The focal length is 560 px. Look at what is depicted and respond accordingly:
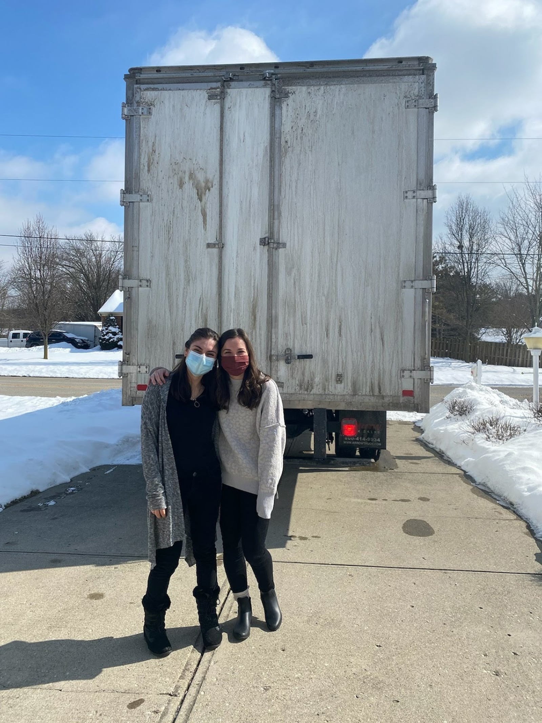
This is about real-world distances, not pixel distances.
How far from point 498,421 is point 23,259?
1201 inches

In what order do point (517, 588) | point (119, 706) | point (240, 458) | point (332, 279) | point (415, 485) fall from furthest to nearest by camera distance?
1. point (415, 485)
2. point (332, 279)
3. point (517, 588)
4. point (240, 458)
5. point (119, 706)

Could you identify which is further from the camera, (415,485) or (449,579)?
(415,485)

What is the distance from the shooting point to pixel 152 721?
7.83 feet

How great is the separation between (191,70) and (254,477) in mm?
3877

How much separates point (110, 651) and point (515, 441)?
587 cm

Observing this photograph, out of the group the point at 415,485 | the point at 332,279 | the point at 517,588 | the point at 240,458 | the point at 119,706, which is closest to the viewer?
the point at 119,706

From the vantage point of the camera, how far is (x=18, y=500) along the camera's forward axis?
568 centimetres

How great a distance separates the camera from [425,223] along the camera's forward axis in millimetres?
4801

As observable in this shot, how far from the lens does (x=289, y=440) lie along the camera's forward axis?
5.94 metres

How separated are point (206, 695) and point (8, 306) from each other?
62.0 meters

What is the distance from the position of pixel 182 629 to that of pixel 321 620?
0.81m

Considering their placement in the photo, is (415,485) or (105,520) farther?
(415,485)

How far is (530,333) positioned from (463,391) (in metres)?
1.83

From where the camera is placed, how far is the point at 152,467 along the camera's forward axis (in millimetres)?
2896

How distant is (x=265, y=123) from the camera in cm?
499

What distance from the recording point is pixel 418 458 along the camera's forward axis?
807 centimetres

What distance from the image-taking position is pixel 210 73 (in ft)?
16.6

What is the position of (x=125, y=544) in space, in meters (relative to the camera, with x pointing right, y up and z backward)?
(-1.18, -1.48, -4.55)

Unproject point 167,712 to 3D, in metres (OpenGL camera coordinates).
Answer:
(-0.45, -1.53, -2.45)

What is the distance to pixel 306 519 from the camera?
5.27 m

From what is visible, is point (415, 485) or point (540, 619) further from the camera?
point (415, 485)

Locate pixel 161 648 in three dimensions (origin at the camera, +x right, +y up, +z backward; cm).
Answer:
(-56, -148, -289)
